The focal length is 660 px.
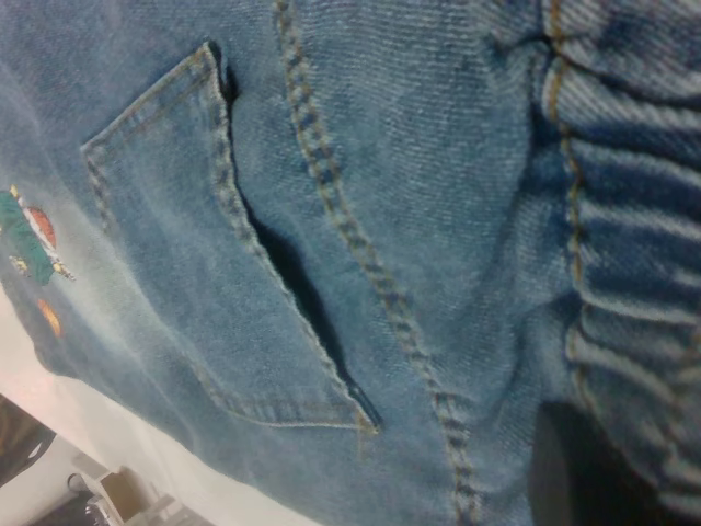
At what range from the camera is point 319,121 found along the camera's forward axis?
151mm

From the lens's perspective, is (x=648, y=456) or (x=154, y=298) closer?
(x=648, y=456)

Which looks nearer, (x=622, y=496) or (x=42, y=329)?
(x=622, y=496)

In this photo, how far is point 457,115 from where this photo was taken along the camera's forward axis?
12.3 cm

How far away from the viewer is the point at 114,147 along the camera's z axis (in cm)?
24.0

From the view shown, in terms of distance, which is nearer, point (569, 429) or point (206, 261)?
point (569, 429)

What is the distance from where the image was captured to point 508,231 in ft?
0.420

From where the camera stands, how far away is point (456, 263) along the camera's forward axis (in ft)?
0.462

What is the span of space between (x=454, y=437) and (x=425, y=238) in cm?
6.1

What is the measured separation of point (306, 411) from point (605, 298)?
14.0cm

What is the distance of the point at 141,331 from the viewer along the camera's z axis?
1.088ft

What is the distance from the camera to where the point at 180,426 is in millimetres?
347

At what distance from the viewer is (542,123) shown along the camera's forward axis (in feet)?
0.367

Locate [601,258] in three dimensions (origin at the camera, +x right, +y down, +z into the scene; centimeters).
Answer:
(4.4, -0.2, 11.5)

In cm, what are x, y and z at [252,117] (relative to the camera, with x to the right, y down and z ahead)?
(-2.3, -3.8, 17.0)

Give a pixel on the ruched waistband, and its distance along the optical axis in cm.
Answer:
(630,274), 11.1 cm

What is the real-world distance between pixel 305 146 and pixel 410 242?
3.5cm

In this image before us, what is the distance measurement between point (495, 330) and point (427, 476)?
7.0 cm
